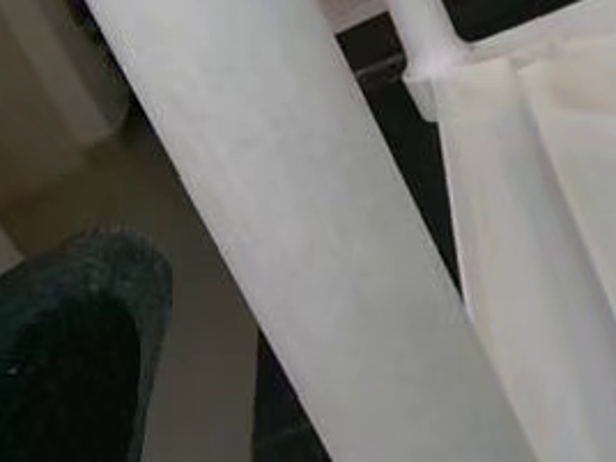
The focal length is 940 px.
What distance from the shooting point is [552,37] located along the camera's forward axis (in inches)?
26.42

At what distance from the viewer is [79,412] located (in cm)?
8.1

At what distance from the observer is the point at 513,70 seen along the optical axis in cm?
65.8

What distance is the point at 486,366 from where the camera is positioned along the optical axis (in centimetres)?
15.1

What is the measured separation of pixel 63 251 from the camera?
0.305 feet

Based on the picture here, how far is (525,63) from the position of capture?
0.661m

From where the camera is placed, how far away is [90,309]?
8.5cm
